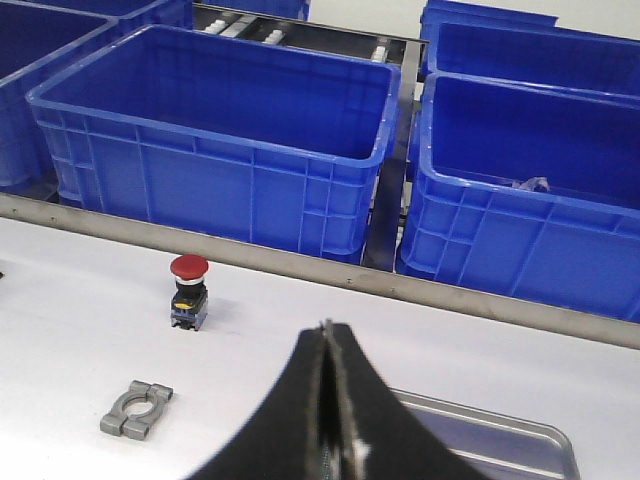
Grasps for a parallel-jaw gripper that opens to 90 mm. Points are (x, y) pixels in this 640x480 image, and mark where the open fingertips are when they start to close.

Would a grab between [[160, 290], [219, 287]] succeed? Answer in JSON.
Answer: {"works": true}

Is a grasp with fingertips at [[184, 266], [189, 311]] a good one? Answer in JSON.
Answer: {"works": true}

